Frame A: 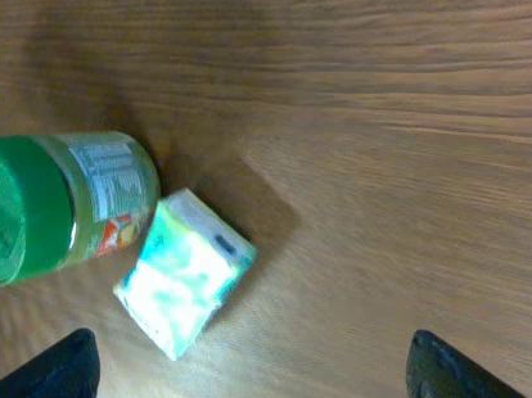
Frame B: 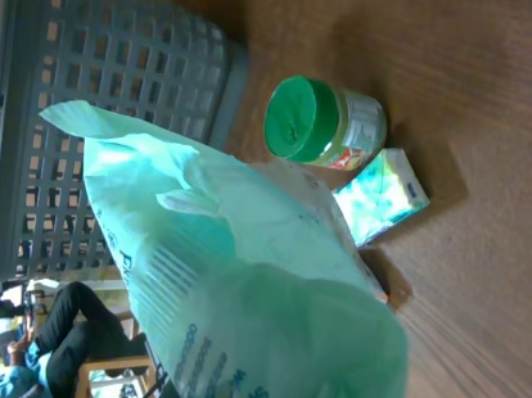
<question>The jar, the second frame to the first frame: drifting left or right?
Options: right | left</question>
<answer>left</answer>
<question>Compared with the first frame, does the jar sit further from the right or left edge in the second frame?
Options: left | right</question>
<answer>left</answer>
